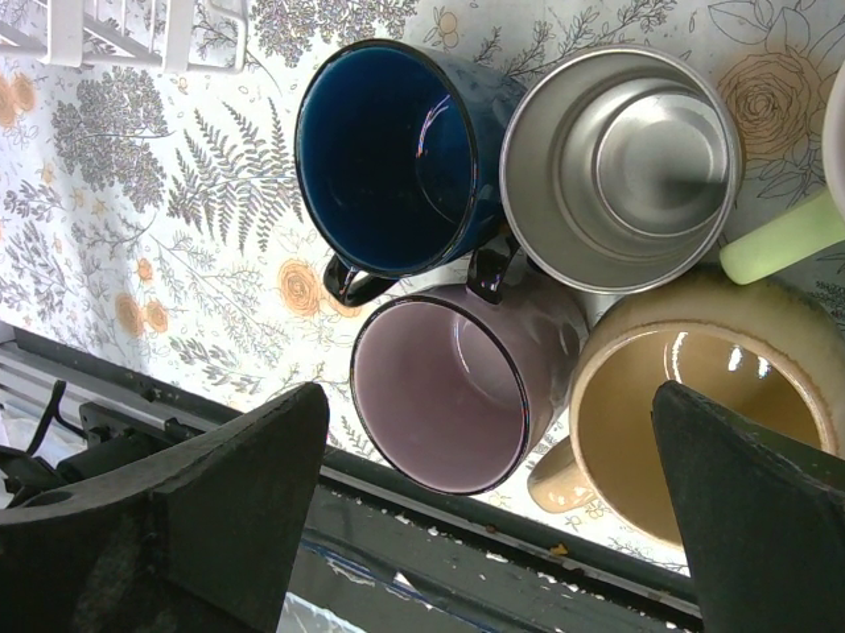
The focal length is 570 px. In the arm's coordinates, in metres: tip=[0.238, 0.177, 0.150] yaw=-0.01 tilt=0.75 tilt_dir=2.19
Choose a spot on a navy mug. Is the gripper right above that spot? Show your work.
Navy mug: pixel (390, 152)
Where the gripper would land: (594, 317)
Offset right in the picture ≈ -0.119 m
Offset up in the picture ≈ 0.061 m
Picture right, in the arm's axes = (cos(yaw), sin(yaw)) = (cos(-0.01), sin(-0.01)) = (1.000, -0.010)
Picture up, in the arm's axes = (-sin(yaw), cos(yaw)) = (0.010, 1.000)
Move = offset right · picture right + offset up · picture up = -0.119 · (1.000, -0.010) + 0.061 · (0.010, 1.000) = (-0.118, 0.062) m
New position = tip + move = (0.238, 0.177) + (-0.118, 0.062) = (0.120, 0.239) m
Distance to move = √((-0.118)² + 0.062²) = 0.133 m
Lined up (within 0.02 m)? 0.133 ≥ 0.02, so no
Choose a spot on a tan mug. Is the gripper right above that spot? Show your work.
Tan mug: pixel (627, 422)
Where the gripper would land: (594, 317)
Offset right in the picture ≈ 0.013 m
Offset up in the picture ≈ -0.044 m
Picture right, in the arm's axes = (cos(yaw), sin(yaw)) = (cos(-0.01), sin(-0.01)) = (1.000, -0.010)
Picture up, in the arm's axes = (-sin(yaw), cos(yaw)) = (0.010, 1.000)
Move = offset right · picture right + offset up · picture up = 0.013 · (1.000, -0.010) + (-0.044) · (0.010, 1.000) = (0.013, -0.044) m
New position = tip + move = (0.238, 0.177) + (0.013, -0.044) = (0.251, 0.133) m
Distance to move = √(0.013² + (-0.044)²) = 0.046 m
Lined up (within 0.02 m)? 0.046 ≥ 0.02, so no
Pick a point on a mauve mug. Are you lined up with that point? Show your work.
Mauve mug: pixel (456, 396)
Where the gripper would land: (594, 317)
Offset right in the picture ≈ -0.082 m
Offset up in the picture ≈ -0.061 m
Picture right, in the arm's axes = (cos(yaw), sin(yaw)) = (cos(-0.01), sin(-0.01)) = (1.000, -0.010)
Picture up, in the arm's axes = (-sin(yaw), cos(yaw)) = (0.010, 1.000)
Move = offset right · picture right + offset up · picture up = -0.082 · (1.000, -0.010) + (-0.061) · (0.010, 1.000) = (-0.083, -0.060) m
New position = tip + move = (0.238, 0.177) + (-0.083, -0.060) = (0.155, 0.117) m
Distance to move = √((-0.083)² + (-0.060)²) = 0.102 m
Lined up (within 0.02 m)? 0.102 ≥ 0.02, so no
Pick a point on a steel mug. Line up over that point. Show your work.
Steel mug: pixel (621, 165)
Where the gripper would land: (594, 317)
Offset right in the picture ≈ -0.013 m (measured in the arm's xy plane; from this camera angle, the point appears right of the landing spot)
Offset up in the picture ≈ 0.054 m
Picture right, in the arm's axes = (cos(yaw), sin(yaw)) = (cos(-0.01), sin(-0.01)) = (1.000, -0.010)
Picture up, in the arm's axes = (-sin(yaw), cos(yaw)) = (0.010, 1.000)
Move = offset right · picture right + offset up · picture up = -0.013 · (1.000, -0.010) + 0.054 · (0.010, 1.000) = (-0.012, 0.054) m
New position = tip + move = (0.238, 0.177) + (-0.012, 0.054) = (0.226, 0.231) m
Distance to move = √((-0.012)² + 0.054²) = 0.055 m
Lined up to begin with (within 0.02 m)? 0.055 ≥ 0.02, so no
